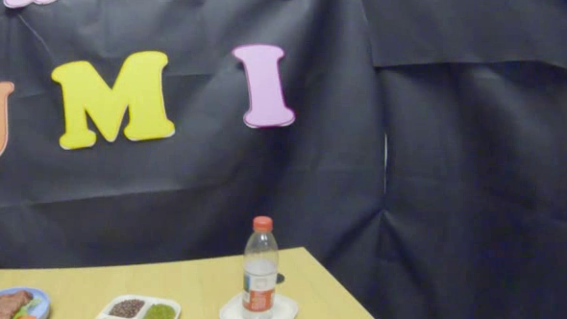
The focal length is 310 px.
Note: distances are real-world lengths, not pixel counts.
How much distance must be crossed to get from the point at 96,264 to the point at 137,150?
0.431 metres

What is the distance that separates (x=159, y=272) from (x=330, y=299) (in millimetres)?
436

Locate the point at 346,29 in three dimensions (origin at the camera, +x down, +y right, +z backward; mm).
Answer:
(-526, 255, -988)

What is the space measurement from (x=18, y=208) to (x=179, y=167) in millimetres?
521

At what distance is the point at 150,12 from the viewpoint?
80.3cm

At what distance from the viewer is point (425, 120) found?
0.866 metres

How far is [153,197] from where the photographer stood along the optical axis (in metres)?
0.840

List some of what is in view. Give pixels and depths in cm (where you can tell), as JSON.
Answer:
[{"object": "water bottle", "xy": [260, 271]}, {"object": "white coaster", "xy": [278, 314], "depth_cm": 51.5}]

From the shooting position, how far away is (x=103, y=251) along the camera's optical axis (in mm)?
775

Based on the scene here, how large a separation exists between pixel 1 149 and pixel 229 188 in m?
0.717

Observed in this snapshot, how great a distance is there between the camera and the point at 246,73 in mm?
927

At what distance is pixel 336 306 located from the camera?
56.1 cm

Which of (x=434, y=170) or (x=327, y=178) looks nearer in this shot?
(x=434, y=170)

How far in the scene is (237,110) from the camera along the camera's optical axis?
36.28 inches

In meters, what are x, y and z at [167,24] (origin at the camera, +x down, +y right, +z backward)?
(-0.499, -0.313, -0.833)

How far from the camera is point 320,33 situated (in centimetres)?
98.8

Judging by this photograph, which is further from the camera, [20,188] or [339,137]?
[339,137]

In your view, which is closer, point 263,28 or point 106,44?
point 106,44
